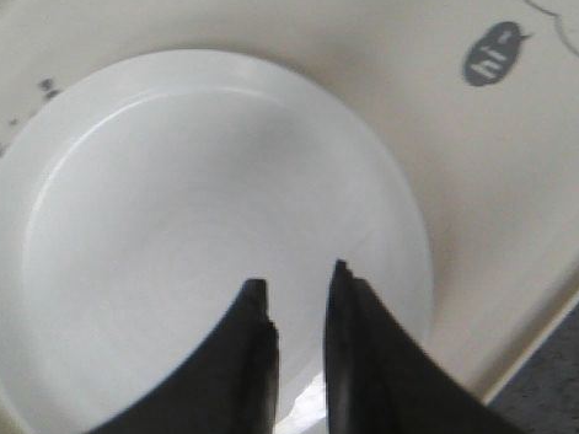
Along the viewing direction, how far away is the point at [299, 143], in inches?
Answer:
about 9.7 inches
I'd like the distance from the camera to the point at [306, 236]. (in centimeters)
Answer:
about 24.9 centimeters
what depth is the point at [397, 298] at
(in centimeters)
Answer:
about 24.3 centimeters
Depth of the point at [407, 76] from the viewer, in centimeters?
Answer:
about 24.7 centimeters
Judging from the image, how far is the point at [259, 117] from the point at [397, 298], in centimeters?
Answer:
about 9.3 centimeters
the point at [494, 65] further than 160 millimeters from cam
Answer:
yes
